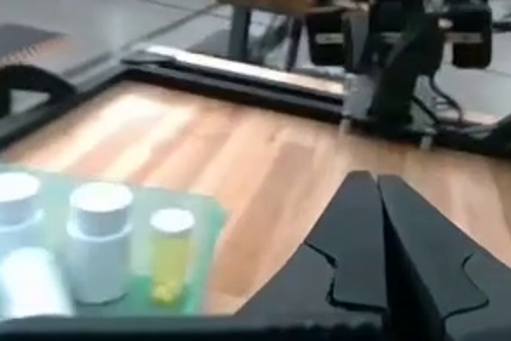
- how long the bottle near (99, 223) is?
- About 3.1in
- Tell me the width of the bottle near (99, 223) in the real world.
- About 1.6in
